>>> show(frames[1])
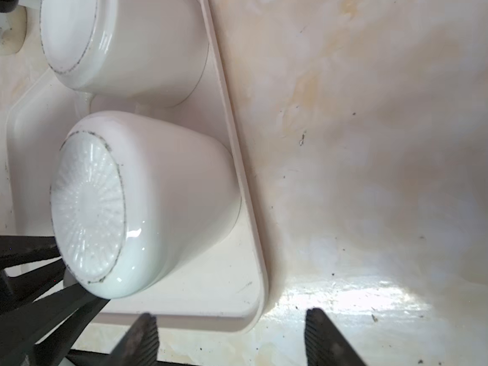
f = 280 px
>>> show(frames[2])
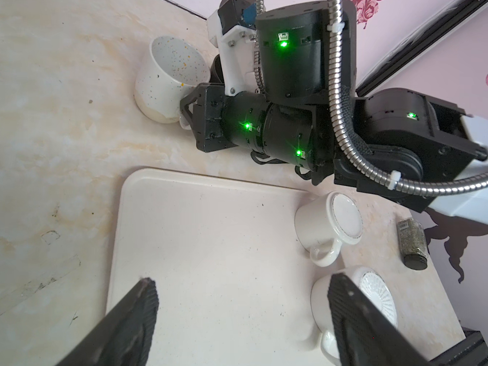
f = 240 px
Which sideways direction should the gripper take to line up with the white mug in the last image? right
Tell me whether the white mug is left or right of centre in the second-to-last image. left
